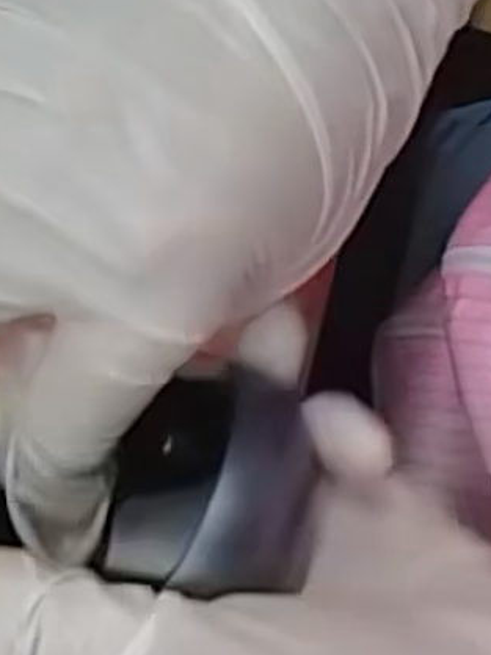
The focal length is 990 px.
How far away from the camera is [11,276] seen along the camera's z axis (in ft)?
0.522

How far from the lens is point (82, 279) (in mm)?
160

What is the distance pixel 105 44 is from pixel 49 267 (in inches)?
1.63

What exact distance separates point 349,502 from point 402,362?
4.27 inches

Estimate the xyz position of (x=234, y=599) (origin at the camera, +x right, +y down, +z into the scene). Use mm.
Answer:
(-2, 42, 164)

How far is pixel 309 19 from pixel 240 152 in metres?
0.030

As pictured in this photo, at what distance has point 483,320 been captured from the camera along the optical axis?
0.209 metres

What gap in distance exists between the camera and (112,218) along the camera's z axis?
157mm

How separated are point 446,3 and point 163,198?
0.240 ft

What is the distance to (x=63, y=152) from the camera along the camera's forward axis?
156mm

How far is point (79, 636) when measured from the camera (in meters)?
0.159

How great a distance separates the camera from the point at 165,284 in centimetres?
16.2

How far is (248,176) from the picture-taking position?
165mm

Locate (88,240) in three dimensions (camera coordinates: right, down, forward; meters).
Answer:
(-0.025, -0.014, 0.158)

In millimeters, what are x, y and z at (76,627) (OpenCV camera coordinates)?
(-26, 46, 160)

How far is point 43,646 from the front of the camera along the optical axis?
0.526ft
